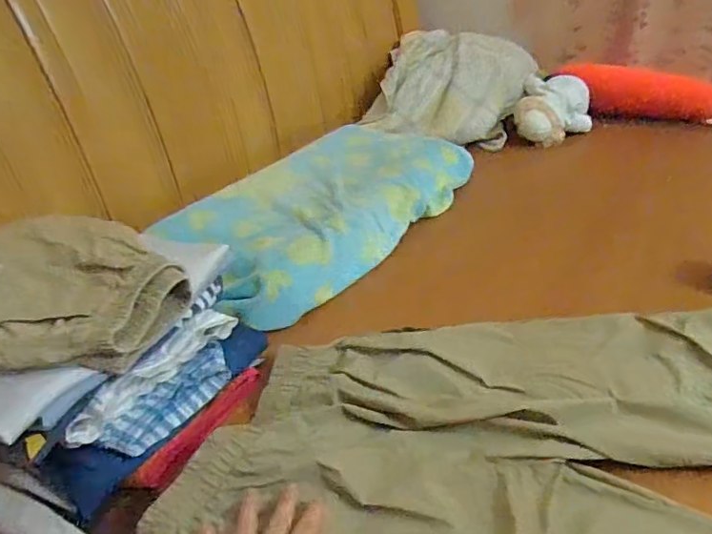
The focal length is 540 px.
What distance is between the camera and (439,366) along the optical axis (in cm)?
60.5

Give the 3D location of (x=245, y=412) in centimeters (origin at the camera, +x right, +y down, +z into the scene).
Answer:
(-12.1, 16.1, 61.1)

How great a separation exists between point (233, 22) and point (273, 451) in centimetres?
80.5

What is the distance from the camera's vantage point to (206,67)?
0.97 metres

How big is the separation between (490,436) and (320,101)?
94.0 cm

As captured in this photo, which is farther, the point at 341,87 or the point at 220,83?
the point at 341,87

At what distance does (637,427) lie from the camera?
0.50m

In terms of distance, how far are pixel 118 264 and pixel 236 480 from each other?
9.65 inches

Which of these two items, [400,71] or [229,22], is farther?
[400,71]

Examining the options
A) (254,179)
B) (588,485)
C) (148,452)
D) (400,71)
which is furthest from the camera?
(400,71)

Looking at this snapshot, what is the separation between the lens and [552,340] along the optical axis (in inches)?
24.45

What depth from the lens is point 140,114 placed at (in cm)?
88.3

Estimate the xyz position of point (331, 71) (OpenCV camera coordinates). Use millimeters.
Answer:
(-55, -452, 1260)

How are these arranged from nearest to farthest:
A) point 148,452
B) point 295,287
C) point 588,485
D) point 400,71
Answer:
1. point 588,485
2. point 148,452
3. point 295,287
4. point 400,71

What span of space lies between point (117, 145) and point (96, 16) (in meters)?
0.18

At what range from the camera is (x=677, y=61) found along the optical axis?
129.6 centimetres

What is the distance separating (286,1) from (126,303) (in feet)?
2.71

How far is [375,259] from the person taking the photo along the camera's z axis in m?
0.84

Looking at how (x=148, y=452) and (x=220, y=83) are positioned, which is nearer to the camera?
(x=148, y=452)

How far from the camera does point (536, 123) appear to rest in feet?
3.91

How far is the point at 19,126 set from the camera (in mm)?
744

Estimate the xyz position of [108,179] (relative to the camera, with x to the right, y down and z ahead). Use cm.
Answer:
(-37.1, -13.1, 84.5)

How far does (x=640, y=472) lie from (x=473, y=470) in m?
0.15
